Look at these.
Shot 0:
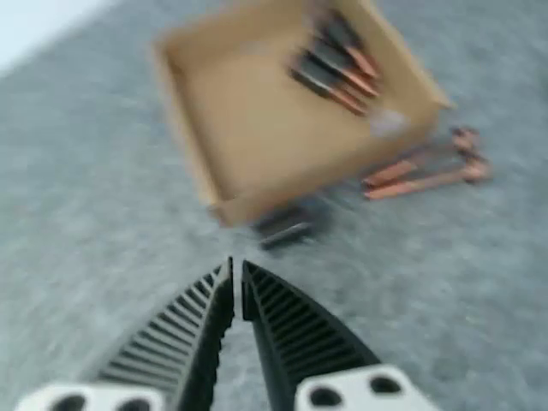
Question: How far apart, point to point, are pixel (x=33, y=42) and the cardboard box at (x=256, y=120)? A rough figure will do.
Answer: 306 mm.

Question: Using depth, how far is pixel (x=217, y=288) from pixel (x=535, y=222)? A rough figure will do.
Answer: 229 mm.

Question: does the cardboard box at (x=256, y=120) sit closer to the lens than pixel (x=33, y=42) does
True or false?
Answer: True.

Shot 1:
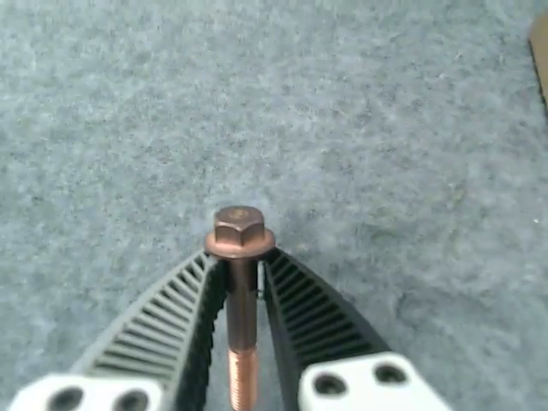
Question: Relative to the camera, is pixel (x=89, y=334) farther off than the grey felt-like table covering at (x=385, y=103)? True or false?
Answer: False.

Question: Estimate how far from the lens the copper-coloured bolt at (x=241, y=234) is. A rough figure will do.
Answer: 112 mm.

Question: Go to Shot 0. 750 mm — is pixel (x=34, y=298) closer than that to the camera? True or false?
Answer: True.

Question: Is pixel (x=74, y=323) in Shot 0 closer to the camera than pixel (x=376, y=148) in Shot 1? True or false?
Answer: False.

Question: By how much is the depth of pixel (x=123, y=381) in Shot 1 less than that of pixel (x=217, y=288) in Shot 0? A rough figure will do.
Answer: 35 mm.

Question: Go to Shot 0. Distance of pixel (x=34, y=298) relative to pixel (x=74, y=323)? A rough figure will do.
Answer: 48 mm.

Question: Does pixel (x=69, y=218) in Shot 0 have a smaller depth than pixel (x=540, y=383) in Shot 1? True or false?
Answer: False.

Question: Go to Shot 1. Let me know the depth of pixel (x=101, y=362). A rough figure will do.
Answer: 81 mm.

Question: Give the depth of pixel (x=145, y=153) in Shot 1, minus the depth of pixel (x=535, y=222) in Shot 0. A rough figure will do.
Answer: -70 mm.

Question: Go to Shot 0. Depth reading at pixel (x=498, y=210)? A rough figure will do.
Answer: 254 mm.

